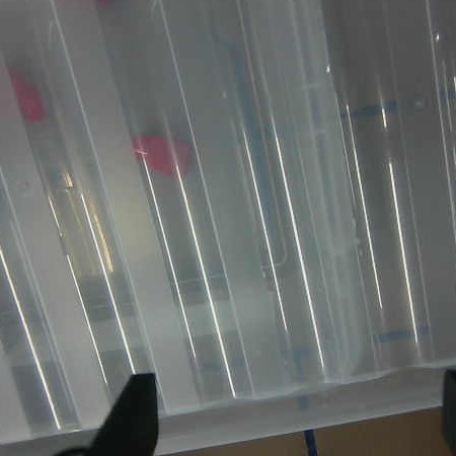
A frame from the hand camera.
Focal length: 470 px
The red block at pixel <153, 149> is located 18.0 cm from the end effector's fingertips.
